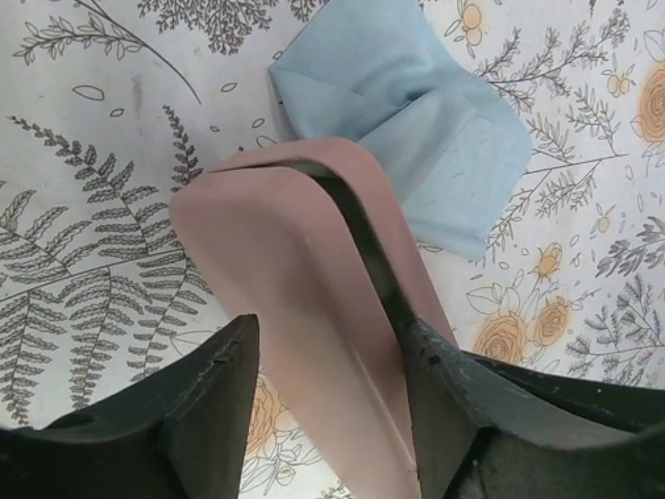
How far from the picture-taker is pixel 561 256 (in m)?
0.28

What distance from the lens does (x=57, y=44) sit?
0.15m

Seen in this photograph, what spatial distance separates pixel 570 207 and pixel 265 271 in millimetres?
202

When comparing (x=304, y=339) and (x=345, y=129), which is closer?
(x=304, y=339)

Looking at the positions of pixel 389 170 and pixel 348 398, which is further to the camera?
pixel 389 170

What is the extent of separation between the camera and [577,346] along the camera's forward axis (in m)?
0.31

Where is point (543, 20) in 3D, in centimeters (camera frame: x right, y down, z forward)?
(9.8, -10.6, 23.8)

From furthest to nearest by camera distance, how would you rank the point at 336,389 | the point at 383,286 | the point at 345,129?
the point at 345,129 → the point at 336,389 → the point at 383,286

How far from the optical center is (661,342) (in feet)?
1.18

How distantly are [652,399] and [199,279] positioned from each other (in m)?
0.14

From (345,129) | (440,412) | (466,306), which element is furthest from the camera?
(466,306)

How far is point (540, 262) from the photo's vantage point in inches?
10.80

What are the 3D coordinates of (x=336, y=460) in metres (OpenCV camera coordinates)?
(0.002, 0.087, 0.209)

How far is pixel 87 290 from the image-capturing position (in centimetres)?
16.7

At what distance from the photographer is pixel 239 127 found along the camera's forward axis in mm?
180

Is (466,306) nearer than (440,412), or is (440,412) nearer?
(440,412)

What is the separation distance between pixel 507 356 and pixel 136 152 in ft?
0.70

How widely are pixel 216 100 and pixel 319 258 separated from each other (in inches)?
3.22

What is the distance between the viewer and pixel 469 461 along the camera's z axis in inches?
2.98

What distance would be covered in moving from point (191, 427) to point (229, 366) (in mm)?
28

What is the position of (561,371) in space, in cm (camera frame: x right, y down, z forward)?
(13.9, 7.4, 30.8)

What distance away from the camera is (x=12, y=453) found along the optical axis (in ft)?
0.14
